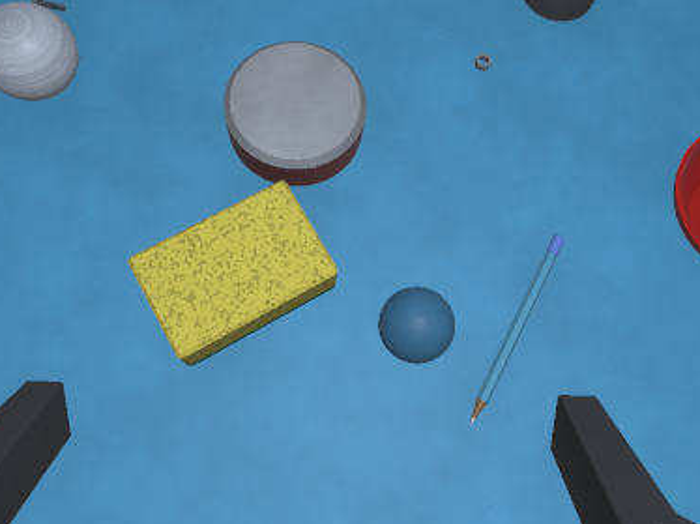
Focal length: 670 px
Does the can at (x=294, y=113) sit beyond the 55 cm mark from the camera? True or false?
False.
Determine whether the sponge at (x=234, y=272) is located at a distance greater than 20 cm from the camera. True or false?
True.
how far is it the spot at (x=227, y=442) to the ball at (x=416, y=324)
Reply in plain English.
Going straight from the spot at (x=227, y=442) to the ball at (x=416, y=324) covers 12.4 cm.
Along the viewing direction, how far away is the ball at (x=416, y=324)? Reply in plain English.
The ball at (x=416, y=324) lies at roughly 35.6 cm from the camera.
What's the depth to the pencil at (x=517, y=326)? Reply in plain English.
Relative to the camera, the pencil at (x=517, y=326) sits at a depth of 39.6 cm.
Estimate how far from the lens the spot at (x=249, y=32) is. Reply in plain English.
The estimated depth of the spot at (x=249, y=32) from the camera is 44.5 cm.
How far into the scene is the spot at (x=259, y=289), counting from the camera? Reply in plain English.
The spot at (x=259, y=289) is at a depth of 36.2 cm.
